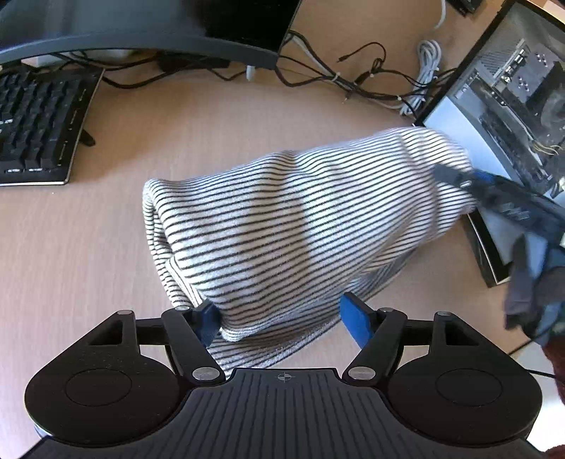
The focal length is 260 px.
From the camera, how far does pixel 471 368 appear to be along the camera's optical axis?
0.05m

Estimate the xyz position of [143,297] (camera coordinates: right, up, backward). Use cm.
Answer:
(-9.4, -4.4, -15.2)

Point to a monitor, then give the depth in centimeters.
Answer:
(141, 35), 15.5 centimeters

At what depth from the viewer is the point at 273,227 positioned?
0.457 feet

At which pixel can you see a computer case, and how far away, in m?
(494, 106), 0.333 m

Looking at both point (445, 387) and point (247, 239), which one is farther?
point (247, 239)

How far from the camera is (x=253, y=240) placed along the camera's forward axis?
13.2 cm

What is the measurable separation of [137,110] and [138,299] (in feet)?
0.72

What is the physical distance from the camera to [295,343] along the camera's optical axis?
163mm

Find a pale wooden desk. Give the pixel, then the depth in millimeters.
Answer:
[106,240], 162 millimeters

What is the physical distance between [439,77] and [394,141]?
38.8 centimetres

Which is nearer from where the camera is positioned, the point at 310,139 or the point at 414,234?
the point at 414,234

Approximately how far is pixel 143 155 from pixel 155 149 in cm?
1.5

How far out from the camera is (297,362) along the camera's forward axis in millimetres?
159

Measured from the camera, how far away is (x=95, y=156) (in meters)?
0.20

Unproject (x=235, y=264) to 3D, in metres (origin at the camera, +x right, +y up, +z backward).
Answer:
(-0.025, -0.017, -0.126)

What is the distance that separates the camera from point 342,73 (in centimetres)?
42.1

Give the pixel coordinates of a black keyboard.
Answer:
(35, 127)

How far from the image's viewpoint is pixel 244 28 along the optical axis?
0.573 feet

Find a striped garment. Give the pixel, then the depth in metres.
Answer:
[283, 226], 0.142 metres

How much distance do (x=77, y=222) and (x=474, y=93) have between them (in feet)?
2.07

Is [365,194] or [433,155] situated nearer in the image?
[365,194]
